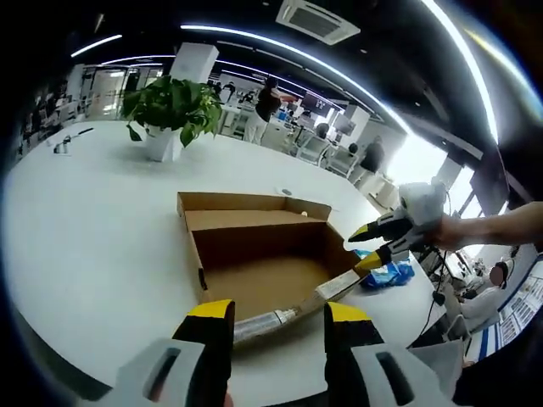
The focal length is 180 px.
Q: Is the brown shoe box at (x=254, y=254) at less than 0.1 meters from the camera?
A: No.
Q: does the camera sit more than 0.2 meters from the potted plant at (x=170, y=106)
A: Yes.
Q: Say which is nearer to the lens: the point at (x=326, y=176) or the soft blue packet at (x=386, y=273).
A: That's the soft blue packet at (x=386, y=273).
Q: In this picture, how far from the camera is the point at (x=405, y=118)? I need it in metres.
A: It's about 3.320 meters away.
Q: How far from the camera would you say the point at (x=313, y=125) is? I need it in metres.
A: It's roughly 2.987 meters from the lens.
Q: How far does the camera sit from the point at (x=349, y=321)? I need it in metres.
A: It's 0.080 meters away.
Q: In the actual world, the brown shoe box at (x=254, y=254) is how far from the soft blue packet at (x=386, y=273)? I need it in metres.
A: Straight line: 0.361 meters.
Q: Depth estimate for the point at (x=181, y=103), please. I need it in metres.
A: The camera is 0.338 meters from the point at (x=181, y=103).
